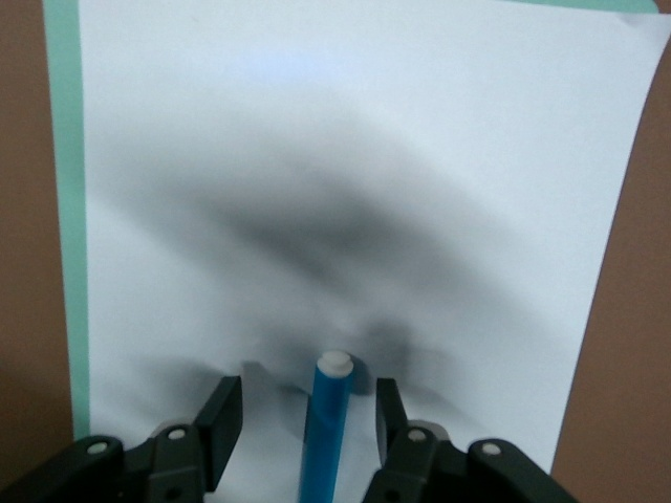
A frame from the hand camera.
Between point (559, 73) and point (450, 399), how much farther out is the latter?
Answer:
28 mm
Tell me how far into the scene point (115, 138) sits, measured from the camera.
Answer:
157 mm
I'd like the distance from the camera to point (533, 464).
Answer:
102 mm
